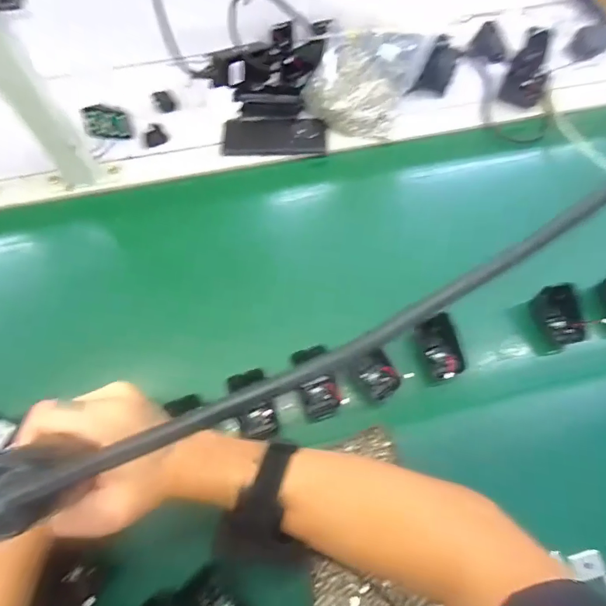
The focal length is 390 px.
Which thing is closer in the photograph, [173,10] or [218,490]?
[218,490]

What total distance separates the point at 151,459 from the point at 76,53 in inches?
22.25

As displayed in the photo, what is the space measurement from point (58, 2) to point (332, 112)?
0.376 metres

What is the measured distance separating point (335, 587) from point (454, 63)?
717mm

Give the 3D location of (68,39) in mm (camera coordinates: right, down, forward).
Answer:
(-314, -353, 516)

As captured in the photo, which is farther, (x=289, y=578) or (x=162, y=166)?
(x=162, y=166)

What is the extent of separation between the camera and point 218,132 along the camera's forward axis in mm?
589

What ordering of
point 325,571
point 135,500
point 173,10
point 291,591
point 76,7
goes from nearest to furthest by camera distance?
1. point 135,500
2. point 325,571
3. point 291,591
4. point 76,7
5. point 173,10

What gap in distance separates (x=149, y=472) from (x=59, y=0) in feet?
1.931

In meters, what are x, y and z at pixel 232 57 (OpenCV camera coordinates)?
(-0.105, -0.364, 0.571)

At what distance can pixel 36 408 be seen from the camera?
0.770 feet

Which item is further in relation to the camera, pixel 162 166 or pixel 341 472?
pixel 162 166

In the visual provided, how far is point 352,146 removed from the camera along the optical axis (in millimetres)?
581

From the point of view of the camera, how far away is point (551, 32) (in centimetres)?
64.9

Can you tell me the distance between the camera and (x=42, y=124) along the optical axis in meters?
0.462

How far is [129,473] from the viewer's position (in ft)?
0.811

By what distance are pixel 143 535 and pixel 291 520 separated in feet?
0.640

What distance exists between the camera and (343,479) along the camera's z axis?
0.915 ft

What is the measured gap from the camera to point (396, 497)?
0.271 metres

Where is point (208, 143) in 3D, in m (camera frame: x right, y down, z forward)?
(-0.144, -0.242, 0.584)

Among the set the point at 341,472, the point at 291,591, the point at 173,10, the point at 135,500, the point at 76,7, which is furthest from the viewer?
the point at 173,10

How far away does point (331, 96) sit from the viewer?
55.6cm

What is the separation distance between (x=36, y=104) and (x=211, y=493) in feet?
1.542
